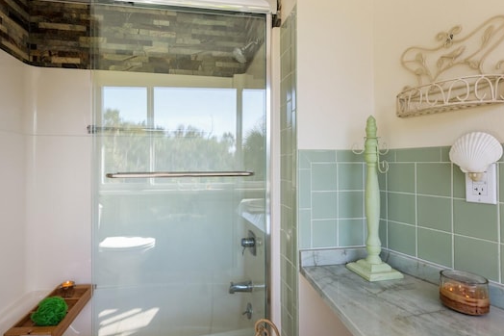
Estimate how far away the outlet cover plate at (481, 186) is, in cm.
69.2
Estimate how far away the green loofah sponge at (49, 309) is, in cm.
159.3
